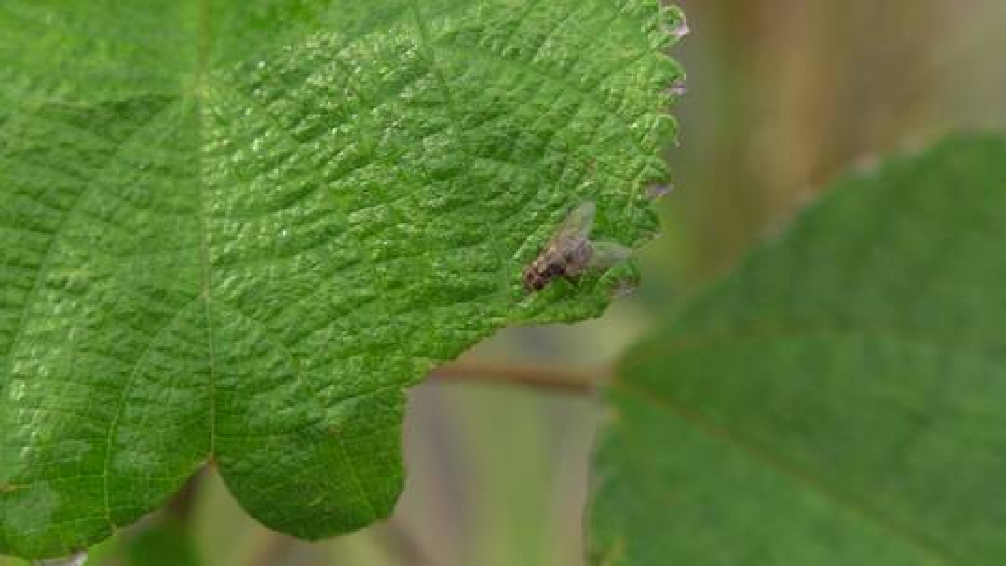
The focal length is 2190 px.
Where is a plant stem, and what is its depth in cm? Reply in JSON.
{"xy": [524, 375], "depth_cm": 20.3}
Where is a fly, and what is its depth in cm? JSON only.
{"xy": [572, 252], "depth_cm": 14.4}
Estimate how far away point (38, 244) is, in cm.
14.8
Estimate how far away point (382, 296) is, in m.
0.148
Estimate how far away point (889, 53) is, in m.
0.257
